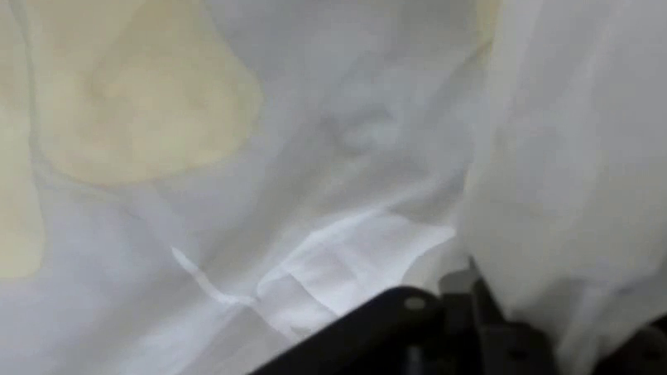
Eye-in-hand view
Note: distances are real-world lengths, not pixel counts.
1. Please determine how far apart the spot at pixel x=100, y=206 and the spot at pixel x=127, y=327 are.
7.4 centimetres
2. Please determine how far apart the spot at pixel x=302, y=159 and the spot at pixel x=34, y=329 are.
17.1 centimetres
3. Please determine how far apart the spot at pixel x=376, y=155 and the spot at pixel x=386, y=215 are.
3.9 centimetres
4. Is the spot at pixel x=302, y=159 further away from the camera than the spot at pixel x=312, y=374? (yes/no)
Yes
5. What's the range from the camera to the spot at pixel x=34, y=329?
34.3 centimetres
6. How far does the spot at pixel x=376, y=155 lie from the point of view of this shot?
34.8 centimetres
